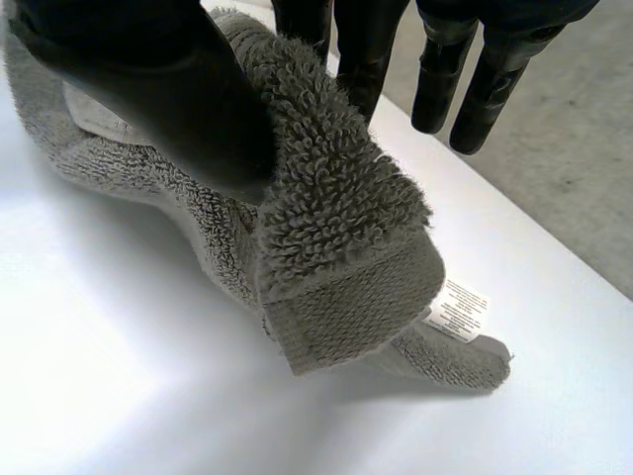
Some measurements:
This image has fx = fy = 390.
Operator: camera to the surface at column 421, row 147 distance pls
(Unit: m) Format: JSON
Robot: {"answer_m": 0.688}
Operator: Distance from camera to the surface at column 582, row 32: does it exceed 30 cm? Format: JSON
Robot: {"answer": true}
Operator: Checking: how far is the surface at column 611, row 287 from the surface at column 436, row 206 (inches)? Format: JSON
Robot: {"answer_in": 11.5}
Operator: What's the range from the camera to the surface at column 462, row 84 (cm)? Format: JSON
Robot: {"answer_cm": 68.6}
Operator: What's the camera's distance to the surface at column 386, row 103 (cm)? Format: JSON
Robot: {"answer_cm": 77.4}
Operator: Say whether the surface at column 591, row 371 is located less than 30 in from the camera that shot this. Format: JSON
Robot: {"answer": true}
